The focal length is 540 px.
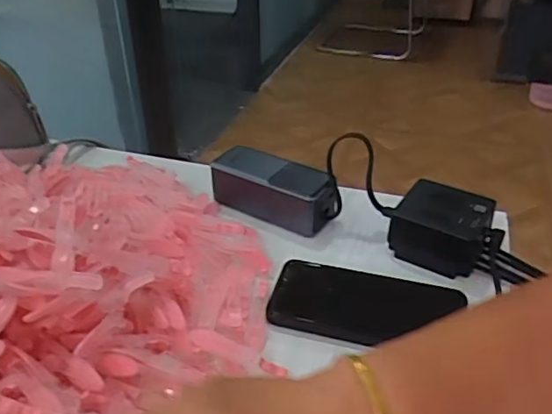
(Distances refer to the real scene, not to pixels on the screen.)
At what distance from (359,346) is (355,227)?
0.162m

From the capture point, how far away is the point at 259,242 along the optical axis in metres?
0.515

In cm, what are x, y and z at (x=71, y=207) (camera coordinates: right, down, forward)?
(-15.7, 0.0, 41.1)

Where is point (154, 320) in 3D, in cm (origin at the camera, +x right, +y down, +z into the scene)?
(-9.6, 8.9, 42.5)

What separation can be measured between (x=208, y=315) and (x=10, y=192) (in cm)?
21.7

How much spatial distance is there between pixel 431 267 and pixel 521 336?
0.628 feet

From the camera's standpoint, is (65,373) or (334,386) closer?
(334,386)

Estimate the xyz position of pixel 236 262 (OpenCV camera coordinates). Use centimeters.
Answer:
(-3.6, 5.1, 49.4)

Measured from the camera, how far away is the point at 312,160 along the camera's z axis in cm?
234.8

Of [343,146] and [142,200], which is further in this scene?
[343,146]

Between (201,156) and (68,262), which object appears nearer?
(68,262)

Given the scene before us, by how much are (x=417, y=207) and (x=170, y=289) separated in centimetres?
23.3

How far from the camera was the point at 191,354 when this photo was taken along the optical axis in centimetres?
40.1

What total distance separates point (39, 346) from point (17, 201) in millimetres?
154

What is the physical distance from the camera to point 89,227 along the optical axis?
461 millimetres

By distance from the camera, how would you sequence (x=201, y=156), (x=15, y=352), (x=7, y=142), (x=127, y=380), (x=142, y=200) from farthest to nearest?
(x=201, y=156) → (x=7, y=142) → (x=142, y=200) → (x=127, y=380) → (x=15, y=352)

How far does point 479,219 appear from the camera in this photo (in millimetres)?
492

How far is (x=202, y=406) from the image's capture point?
0.811ft

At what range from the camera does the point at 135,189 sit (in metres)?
0.564

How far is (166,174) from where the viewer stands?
0.611m

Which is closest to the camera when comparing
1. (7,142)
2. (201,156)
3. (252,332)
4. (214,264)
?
(252,332)

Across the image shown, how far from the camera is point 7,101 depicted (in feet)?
1.918

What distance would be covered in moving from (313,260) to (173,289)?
0.435 ft
